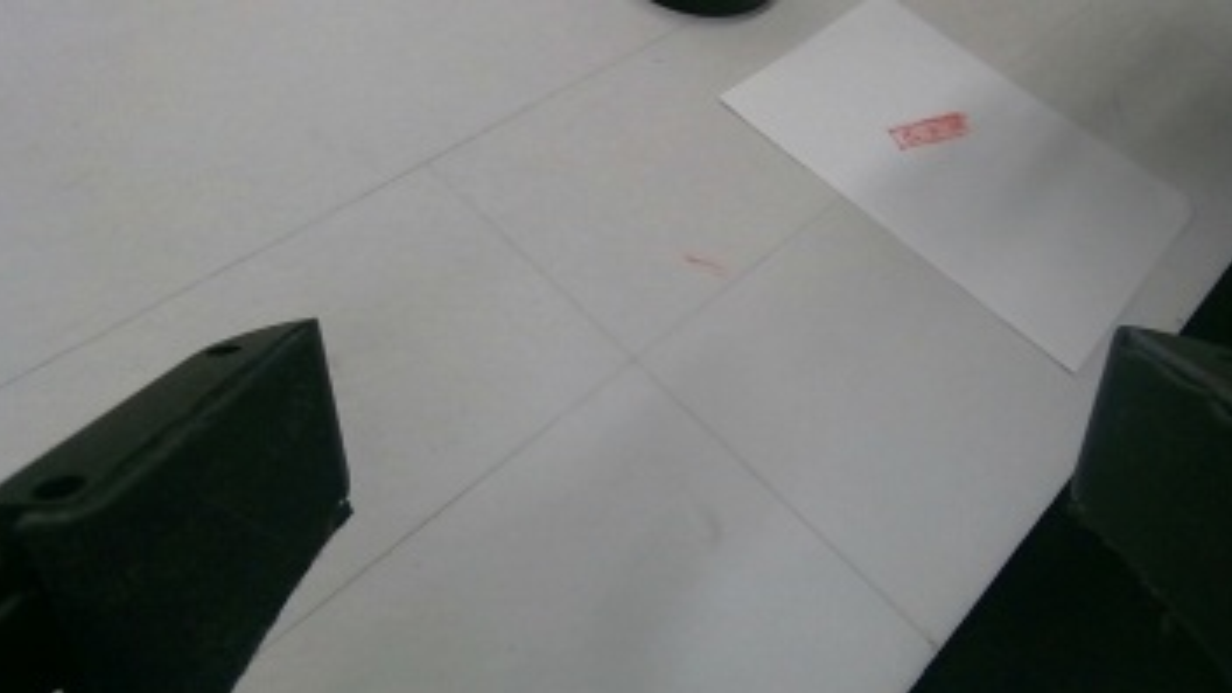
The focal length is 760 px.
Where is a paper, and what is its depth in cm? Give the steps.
Pixel: (999, 190)
Edges: (805, 42), (1136, 290)
Size in pixels = sqrt((1136 - 805)^2 + (290 - 42)^2) = 414 px
Actual size: about 14.8 cm
Depth = focal length * actual size / size in pixels = 760 * 14.8 / 414 = 27.2 cm
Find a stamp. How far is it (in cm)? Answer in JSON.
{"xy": [939, 131], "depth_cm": 27.5}
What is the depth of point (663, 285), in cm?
22.3
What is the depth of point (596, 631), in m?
0.174
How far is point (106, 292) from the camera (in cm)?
19.4
